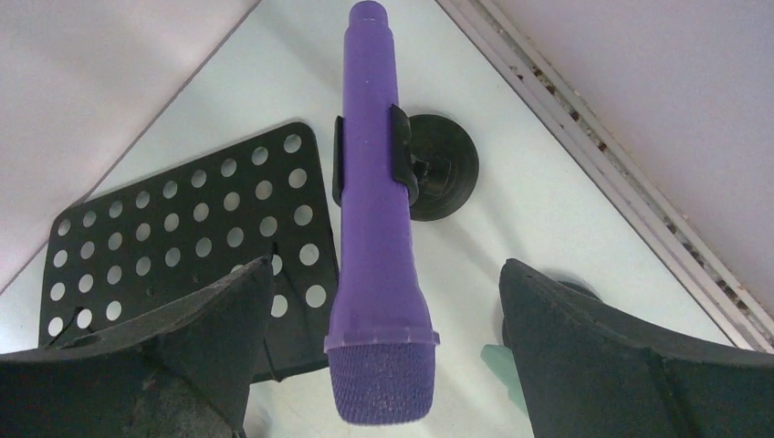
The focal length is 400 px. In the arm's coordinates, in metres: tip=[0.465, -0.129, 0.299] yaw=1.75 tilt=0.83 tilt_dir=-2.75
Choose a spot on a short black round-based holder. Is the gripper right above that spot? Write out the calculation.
Short black round-based holder: at (444, 157)
Going straight down, the gripper lands at: (396, 255)
Offset right in the image ≈ -0.001 m
Offset up in the image ≈ 0.059 m
Image right, in the arm's axes = (cos(yaw), sin(yaw)) = (cos(1.75), sin(1.75)) = (-0.178, 0.984)
Image up, in the arm's axes = (-sin(yaw), cos(yaw)) = (-0.984, -0.178)
Move = offset right × image right + offset up × image up = -0.001 × (-0.178, 0.984) + 0.059 × (-0.984, -0.178) = (-0.058, -0.011) m
New position = tip + move = (0.465, -0.129) + (-0.058, -0.011) = (0.407, -0.140) m
Length of the move = √((-0.058)² + (-0.011)²) = 0.059 m
Lined up (within 0.02 m)? 0.059 ≥ 0.02, so no
